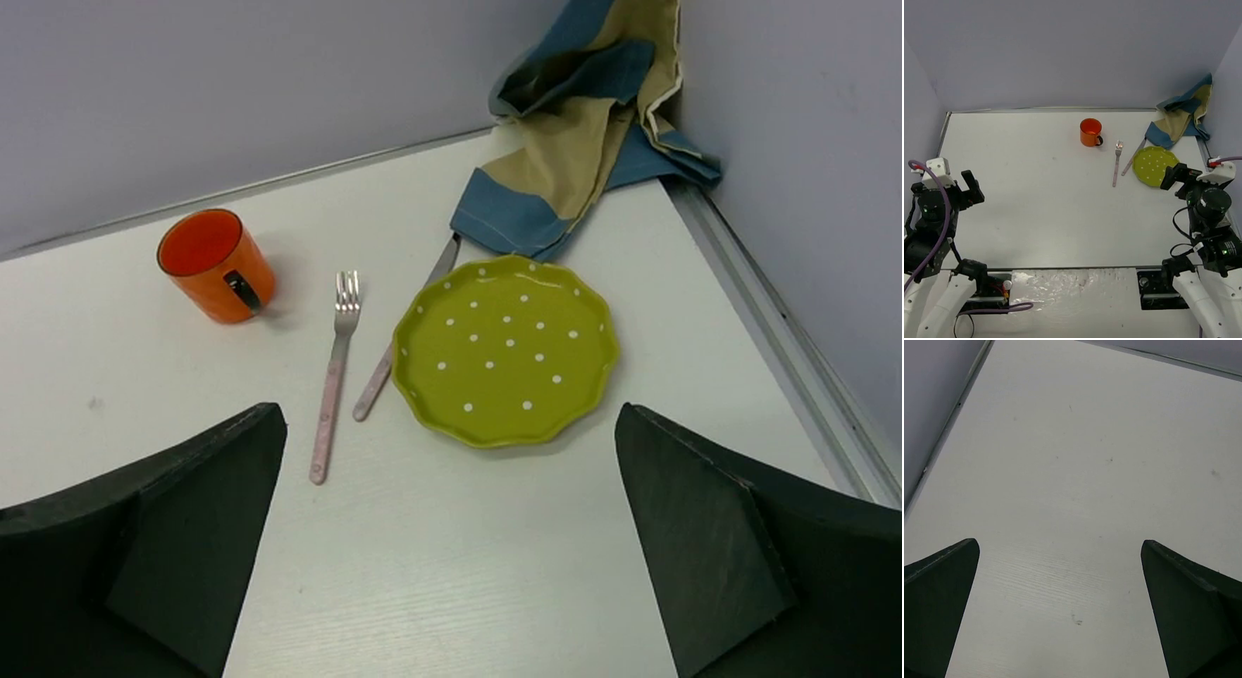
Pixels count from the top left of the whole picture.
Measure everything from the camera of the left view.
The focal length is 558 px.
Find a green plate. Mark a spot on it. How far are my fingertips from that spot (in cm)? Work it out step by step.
Where the fingertips would meet: at (446, 415), depth ~ 14.9 cm
Green plate: at (505, 353), depth ~ 48.5 cm
Ahead = object depth - fingertip depth = 48.5 - 14.9 = 33.6 cm
Right of the fingertips ~ 5.2 cm
Down from the fingertips ~ -0.6 cm
Distance = sqrt(ahead**2 + right**2 + down**2) = sqrt(33.6**2 + 5.2**2 + (-0.6)**2) = 34.0 cm
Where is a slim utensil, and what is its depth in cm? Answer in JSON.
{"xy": [378, 381], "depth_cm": 49.8}
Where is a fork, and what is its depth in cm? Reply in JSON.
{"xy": [333, 384], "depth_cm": 50.4}
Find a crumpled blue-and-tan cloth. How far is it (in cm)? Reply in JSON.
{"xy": [592, 113], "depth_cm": 59.9}
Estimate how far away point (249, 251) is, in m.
0.531
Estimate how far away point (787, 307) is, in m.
0.494
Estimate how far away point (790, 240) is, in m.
0.482
